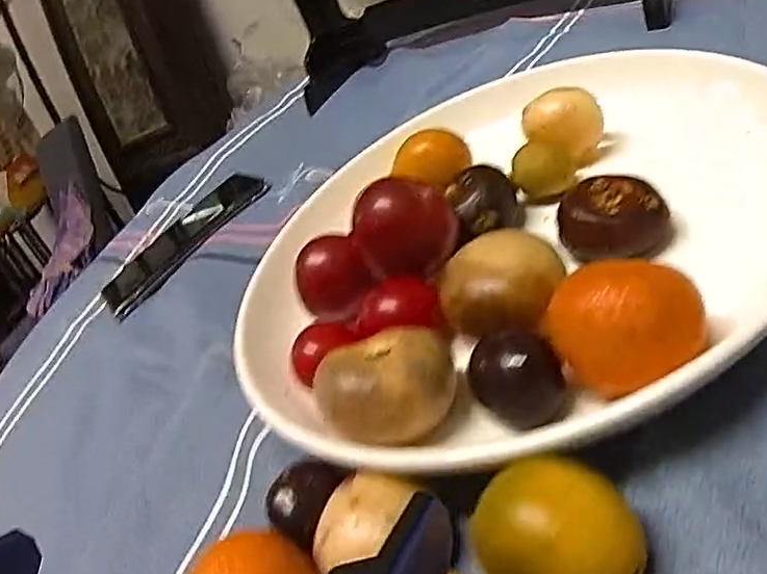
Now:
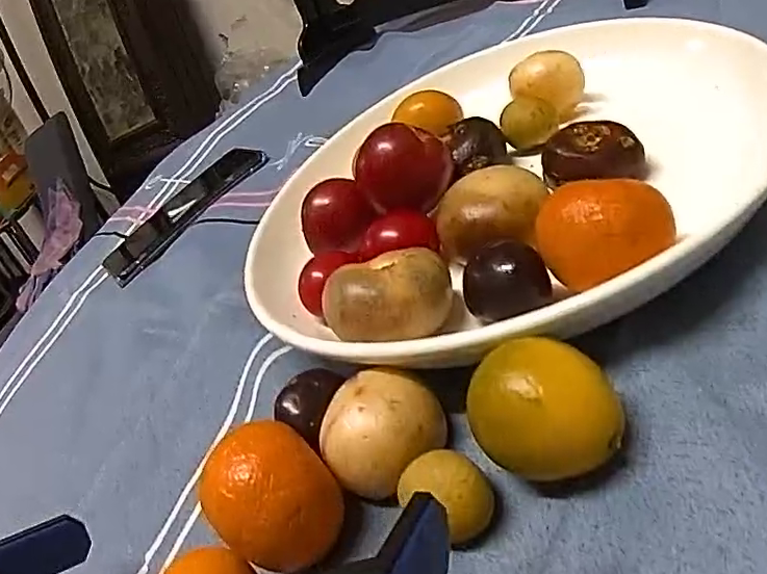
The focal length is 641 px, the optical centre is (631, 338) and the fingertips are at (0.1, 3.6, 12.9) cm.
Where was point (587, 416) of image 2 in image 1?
[606, 553]
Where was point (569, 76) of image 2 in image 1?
[587, 117]
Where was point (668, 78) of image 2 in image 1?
[695, 120]
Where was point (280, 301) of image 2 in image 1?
[271, 372]
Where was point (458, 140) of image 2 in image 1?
[464, 192]
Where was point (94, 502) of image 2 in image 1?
[88, 566]
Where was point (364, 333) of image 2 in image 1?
[358, 431]
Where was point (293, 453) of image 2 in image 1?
[286, 573]
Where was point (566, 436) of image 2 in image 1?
out of view
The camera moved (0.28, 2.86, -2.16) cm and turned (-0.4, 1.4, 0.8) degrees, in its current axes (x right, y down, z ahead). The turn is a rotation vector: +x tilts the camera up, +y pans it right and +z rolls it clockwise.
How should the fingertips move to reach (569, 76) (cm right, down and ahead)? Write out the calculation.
Same point in image 1: (587, 117)
Lens distortion: too large to triangulate
Depth by eye ≈ 30.3 cm
Right of the camera ≈ -3.1 cm
Down from the camera ≈ -13.2 cm
From the fingertips = (right, down, depth) − fingertips = (-3.1, -13.2, 30.3) − (0.1, 3.6, 12.9) = (-3.2, -16.8, 17.4) cm
Between the fingers? no
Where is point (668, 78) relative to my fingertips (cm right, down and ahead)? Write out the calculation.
Same point in image 1: (695, 120)
Lens distortion: too large to triangulate
Depth by eye ≈ 31.1 cm
Right of the camera ≈ 1.9 cm
Down from the camera ≈ -13.4 cm
From the fingertips = (right, down, depth) − fingertips = (1.9, -13.4, 31.1) − (0.1, 3.6, 12.9) = (1.8, -17.0, 18.2) cm
Between the fingers? no
